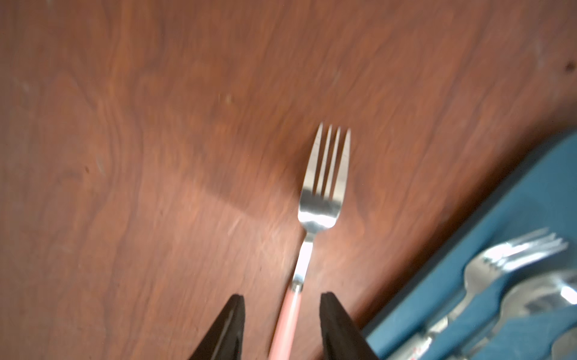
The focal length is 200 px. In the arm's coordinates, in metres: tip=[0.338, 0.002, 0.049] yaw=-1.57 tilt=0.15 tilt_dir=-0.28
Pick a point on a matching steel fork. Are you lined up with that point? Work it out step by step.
Matching steel fork: pixel (319, 206)
Where the gripper would land: (283, 247)
Error right in the image ≈ 0.020 m
Error up in the image ≈ 0.030 m
Image right, in the arm's axes = (cos(yaw), sin(yaw)) = (cos(-1.57), sin(-1.57)) = (0.001, -1.000)
Image up, in the arm's axes = (-sin(yaw), cos(yaw)) = (1.000, 0.001)
Move = error right × image right + error up × image up = 0.020 × (0.001, -1.000) + 0.030 × (1.000, 0.001) = (0.030, -0.020) m
Goal = tip + move = (0.338, 0.002) + (0.030, -0.020) = (0.368, -0.018) m
Distance to move = √(0.030² + (-0.020)²) = 0.036 m
Lined up (within 0.02 m)? 0.036 ≥ 0.02, so no
